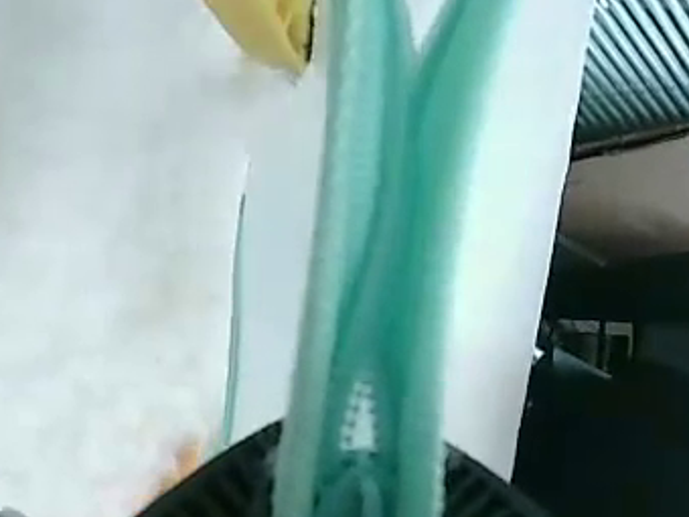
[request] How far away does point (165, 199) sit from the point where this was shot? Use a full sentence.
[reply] Point (165, 199) appears at a camera distance of 0.391 meters.
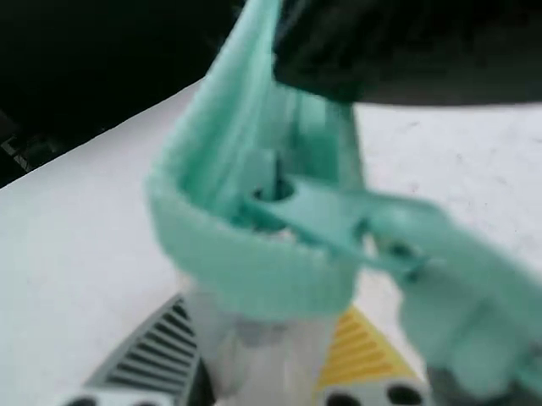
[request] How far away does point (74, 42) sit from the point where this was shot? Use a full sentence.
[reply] Point (74, 42) appears at a camera distance of 0.457 meters.
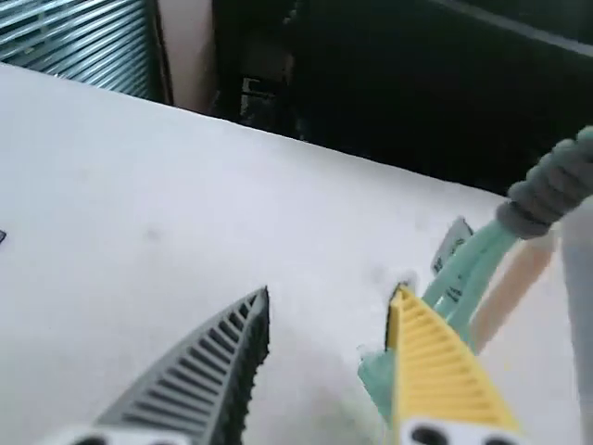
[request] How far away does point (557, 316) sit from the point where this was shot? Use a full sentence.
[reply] Point (557, 316) appears at a camera distance of 0.348 meters.
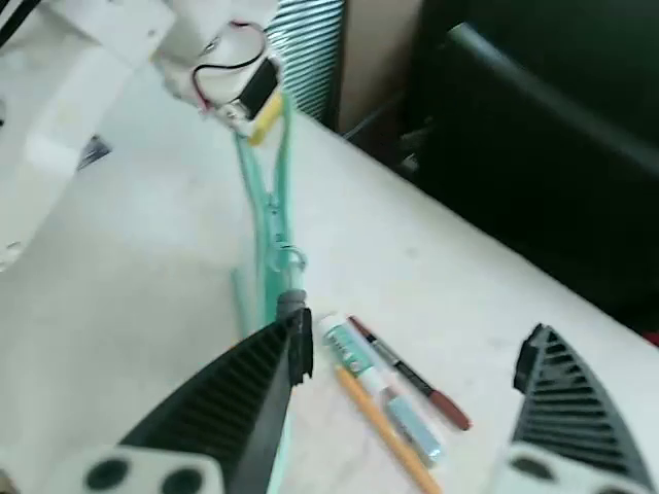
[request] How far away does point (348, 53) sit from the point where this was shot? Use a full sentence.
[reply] Point (348, 53) appears at a camera distance of 1.337 meters.
